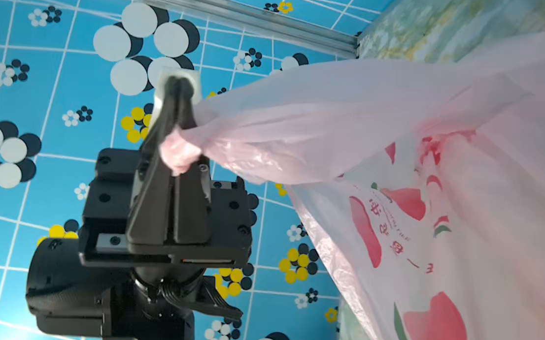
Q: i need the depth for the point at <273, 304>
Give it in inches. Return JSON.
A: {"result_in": 29.3}
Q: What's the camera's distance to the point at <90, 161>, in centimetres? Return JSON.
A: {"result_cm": 67.1}
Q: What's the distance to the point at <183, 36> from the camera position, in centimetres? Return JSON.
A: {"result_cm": 77.1}
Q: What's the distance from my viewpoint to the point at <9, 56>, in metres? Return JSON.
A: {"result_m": 0.651}
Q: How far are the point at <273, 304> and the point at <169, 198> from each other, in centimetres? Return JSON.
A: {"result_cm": 64.6}
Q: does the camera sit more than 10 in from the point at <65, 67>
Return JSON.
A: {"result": true}
